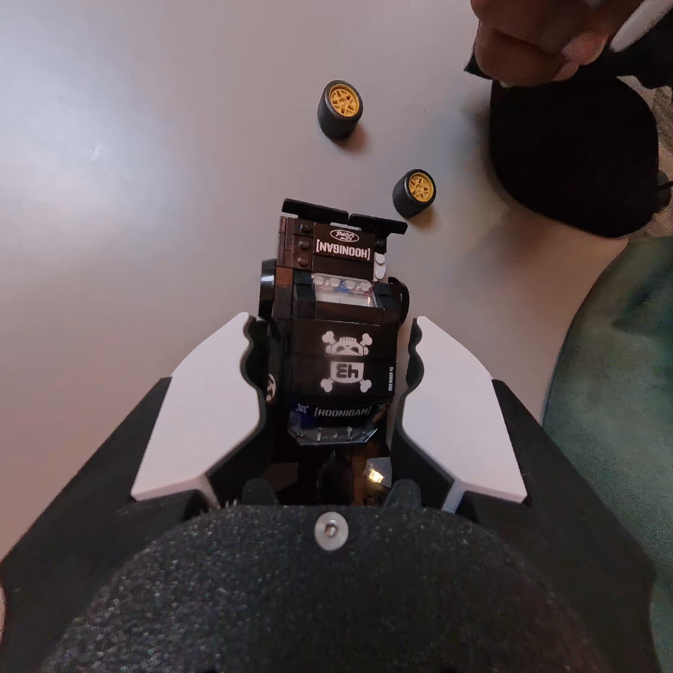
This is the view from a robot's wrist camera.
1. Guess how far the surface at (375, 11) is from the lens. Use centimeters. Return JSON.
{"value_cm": 18.1}
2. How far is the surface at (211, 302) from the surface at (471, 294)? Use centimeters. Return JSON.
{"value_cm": 17.0}
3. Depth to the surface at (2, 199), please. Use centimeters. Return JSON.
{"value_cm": 11.8}
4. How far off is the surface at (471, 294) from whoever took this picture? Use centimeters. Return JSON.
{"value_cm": 20.1}
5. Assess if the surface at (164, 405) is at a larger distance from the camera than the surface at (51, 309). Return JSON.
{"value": false}
